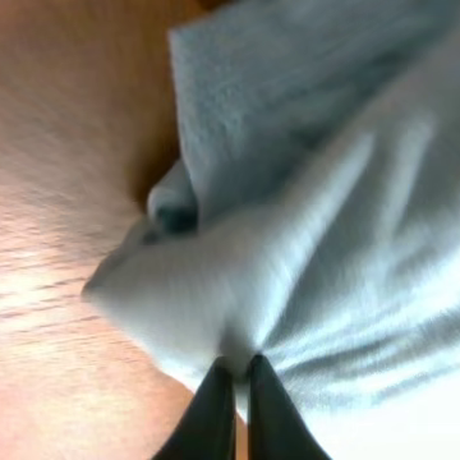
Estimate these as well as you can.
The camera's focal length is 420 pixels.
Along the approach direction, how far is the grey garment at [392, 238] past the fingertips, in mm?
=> about 44mm
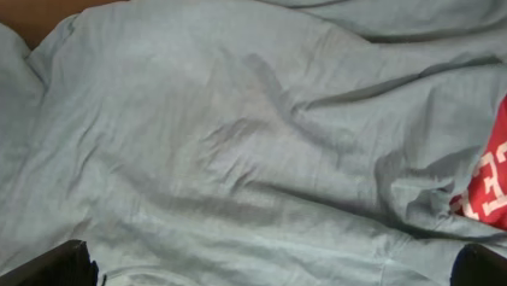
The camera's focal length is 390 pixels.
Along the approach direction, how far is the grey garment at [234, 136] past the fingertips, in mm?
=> about 285mm
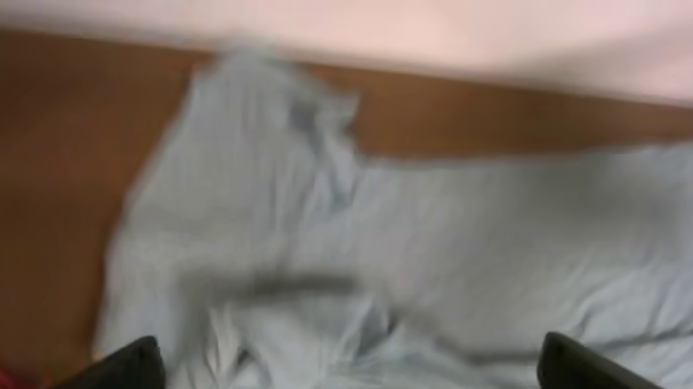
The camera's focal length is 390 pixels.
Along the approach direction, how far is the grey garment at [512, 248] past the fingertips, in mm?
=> about 284mm
